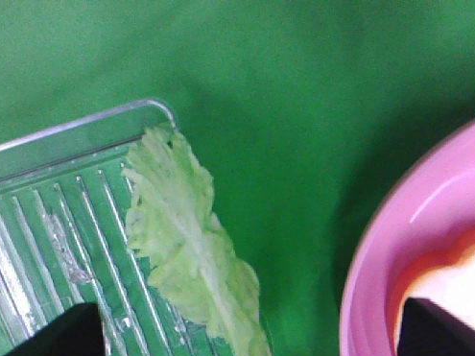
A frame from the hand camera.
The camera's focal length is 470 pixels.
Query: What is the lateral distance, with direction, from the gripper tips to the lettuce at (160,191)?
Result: left 0.031 m
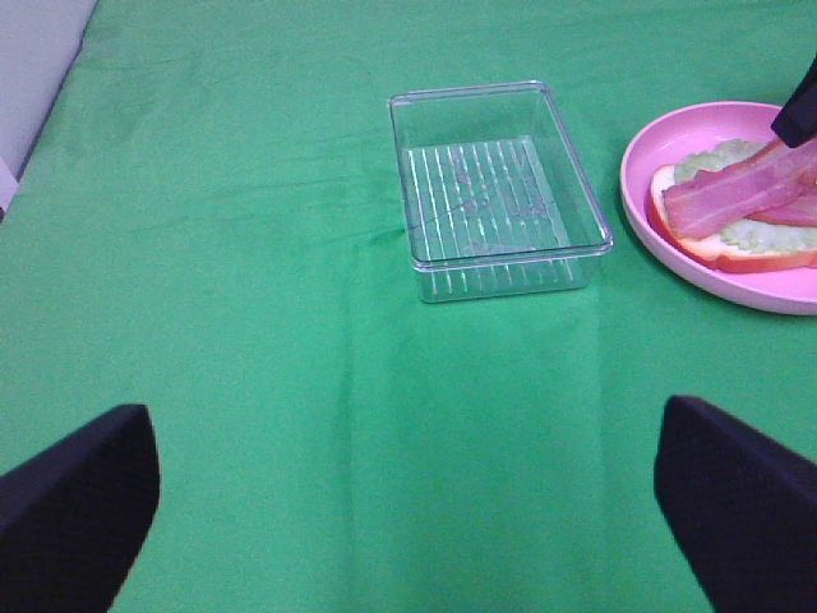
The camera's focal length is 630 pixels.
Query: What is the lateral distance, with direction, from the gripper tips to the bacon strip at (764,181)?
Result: right 0.264 m
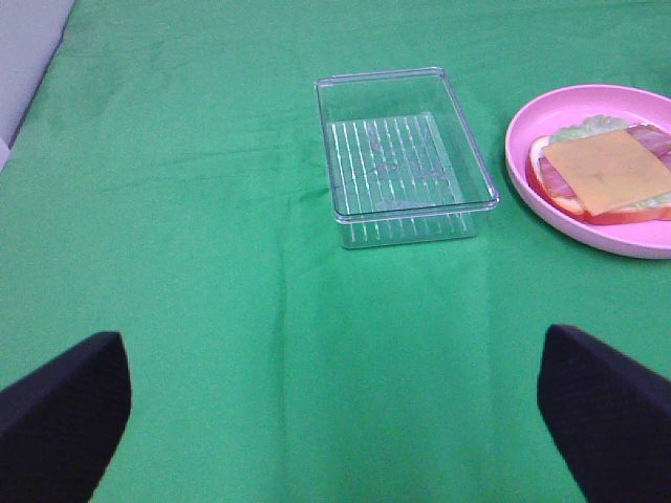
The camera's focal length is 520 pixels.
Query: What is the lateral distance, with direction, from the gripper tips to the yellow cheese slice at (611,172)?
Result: right 0.247 m
